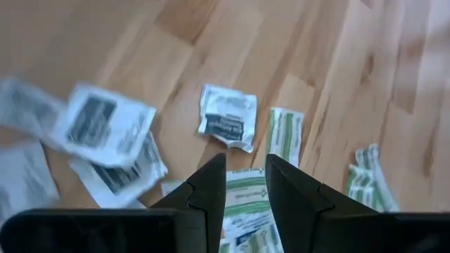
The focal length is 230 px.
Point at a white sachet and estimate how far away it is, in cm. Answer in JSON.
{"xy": [228, 106], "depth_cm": 19.4}
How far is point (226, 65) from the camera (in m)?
0.202
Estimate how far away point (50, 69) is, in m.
0.154
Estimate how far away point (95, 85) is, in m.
0.162
